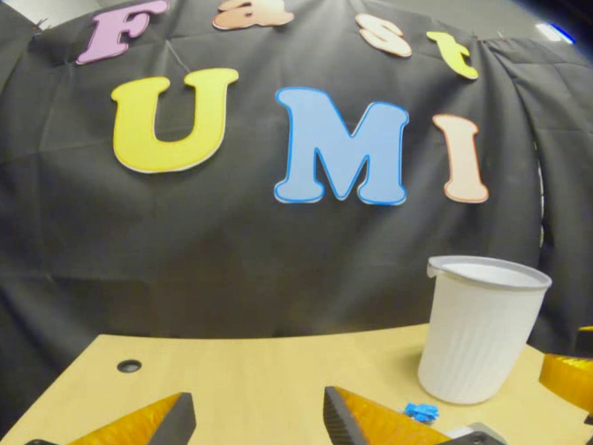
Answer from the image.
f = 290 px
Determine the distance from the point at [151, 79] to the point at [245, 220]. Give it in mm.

Roughly 488 mm.

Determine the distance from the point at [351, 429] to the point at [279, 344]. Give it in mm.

Roughly 595 mm.

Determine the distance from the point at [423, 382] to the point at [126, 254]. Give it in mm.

Roughly 728 mm.

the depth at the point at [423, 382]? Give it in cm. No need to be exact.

Roughly 42 cm.

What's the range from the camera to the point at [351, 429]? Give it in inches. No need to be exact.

Roughly 3 in.

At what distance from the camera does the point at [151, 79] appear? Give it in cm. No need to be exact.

Roughly 57 cm.

